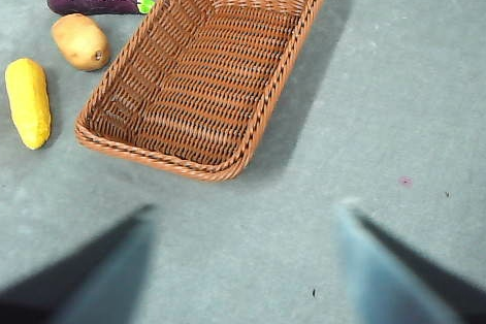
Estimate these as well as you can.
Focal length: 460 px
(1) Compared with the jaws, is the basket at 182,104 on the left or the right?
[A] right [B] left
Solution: [B] left
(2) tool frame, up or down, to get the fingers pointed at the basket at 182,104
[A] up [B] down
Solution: [B] down
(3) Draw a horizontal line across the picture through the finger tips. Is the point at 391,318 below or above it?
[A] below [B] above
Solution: [A] below
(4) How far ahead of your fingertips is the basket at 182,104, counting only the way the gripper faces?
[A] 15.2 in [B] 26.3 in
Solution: [A] 15.2 in
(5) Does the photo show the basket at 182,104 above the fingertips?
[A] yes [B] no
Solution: [A] yes
